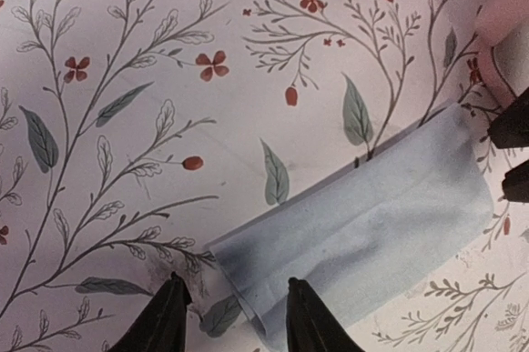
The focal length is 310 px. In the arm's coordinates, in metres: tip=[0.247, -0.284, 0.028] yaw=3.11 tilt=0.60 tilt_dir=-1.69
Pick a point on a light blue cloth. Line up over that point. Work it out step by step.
Light blue cloth: at (370, 231)
Spot straight below the gripper: (232, 273)
Error right in the picture ~ 0.061 m
Error up in the picture ~ 0.015 m
Picture right, in the arm's axes = (cos(yaw), sin(yaw)) = (cos(3.11), sin(3.11)) = (-1.000, 0.032)
Picture up, in the arm's axes = (-sin(yaw), cos(yaw)) = (-0.032, -1.000)
Move = error right * picture right + error up * picture up = 0.061 * (-1.000, 0.032) + 0.015 * (-0.032, -1.000) = (-0.061, -0.013) m
New position = tip + move = (0.247, -0.284) + (-0.061, -0.013) = (0.186, -0.297) m
Distance to move = sqrt((-0.061)**2 + (-0.013)**2) = 0.062 m
Lined up to begin with (within 0.02 m)? 0.062 >= 0.02, so no
